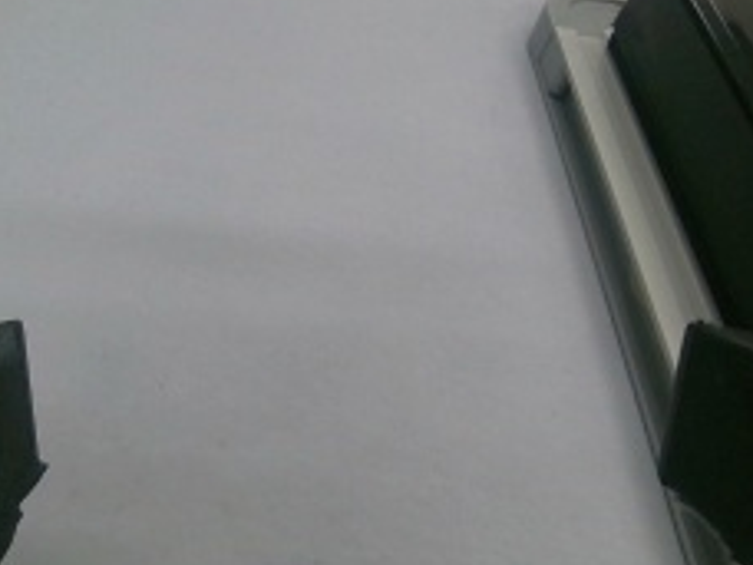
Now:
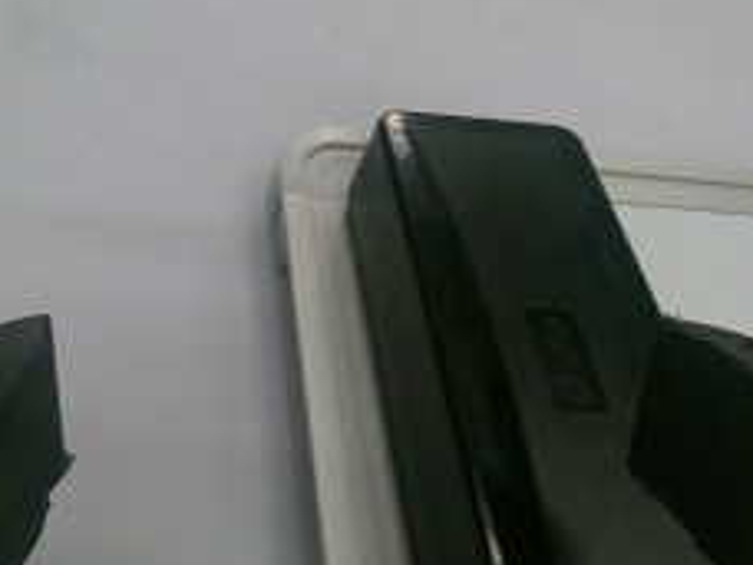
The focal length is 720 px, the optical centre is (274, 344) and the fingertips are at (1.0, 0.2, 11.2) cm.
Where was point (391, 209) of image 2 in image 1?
[679, 8]
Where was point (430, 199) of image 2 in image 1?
[712, 2]
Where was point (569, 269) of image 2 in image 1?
out of view
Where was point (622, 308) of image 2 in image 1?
out of view
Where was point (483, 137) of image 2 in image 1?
out of view
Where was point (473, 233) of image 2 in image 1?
[752, 27]
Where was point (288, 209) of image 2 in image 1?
[563, 41]
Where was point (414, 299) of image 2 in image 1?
[708, 72]
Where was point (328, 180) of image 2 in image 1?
[588, 22]
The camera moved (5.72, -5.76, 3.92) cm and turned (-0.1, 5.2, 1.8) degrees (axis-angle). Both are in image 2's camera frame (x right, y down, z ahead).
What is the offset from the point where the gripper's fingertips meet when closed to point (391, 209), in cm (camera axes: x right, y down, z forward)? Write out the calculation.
In image 1: (679, 8)
Lens distortion: small
With the camera's turn undone = (679, 8) rotated by (0.1, -5.2, -1.8) degrees = (587, 10)
Shift in y = 10 - 209 = -199 px
Pixels from centre = 10 - 344 = -334 px
Depth = (focal length * move down - pixels from centre * move ahead) / shift = (720 * (-5.76) - (-334) * 3.92) / (-199) = (-4147.2 - (-1309.28)) / (-199) = -2837.92 / (-199) = 14.3 cm
Right of the camera = (x - centre x) * depth / focal length = (391 - 274) * 14.3 / 720 = 2.3 cm
Down from the camera = (y - centre y) * depth / focal length = (209 - 344) * 14.3 / 720 = -2.7 cm
From the fingertips = (right, down, depth) - fingertips = (2.3, -2.7, 14.3) - (1.0, 0.2, 11.2) = (1.3, -2.9, 3.1) cm
If I closed now, would that point be between the fingertips? no
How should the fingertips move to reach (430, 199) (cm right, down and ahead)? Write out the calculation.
In image 1: (712, 2)
Lens distortion: small
With the camera's turn undone = (712, 2) rotated by (0.1, -5.2, -1.8) degrees = (617, 5)
Shift in y = 5 - 199 = -194 px
Pixels from centre = 5 - 344 = -339 px
Depth = (focal length * move down - pixels from centre * move ahead) / shift = (720 * (-5.76) - (-339) * 3.92) / (-194) = (-4147.2 - (-1328.88)) / (-194) = -2818.32 / (-194) = 14.5 cm
Right of the camera = (x - centre x) * depth / focal length = (430 - 274) * 14.5 / 720 = 3.1 cm
Down from the camera = (y - centre y) * depth / focal length = (199 - 344) * 14.5 / 720 = -2.9 cm
From the fingertips = (right, down, depth) - fingertips = (3.1, -2.9, 14.5) - (1.0, 0.2, 11.2) = (2.1, -3.1, 3.3) cm
If I closed now, would that point be between the fingertips? no
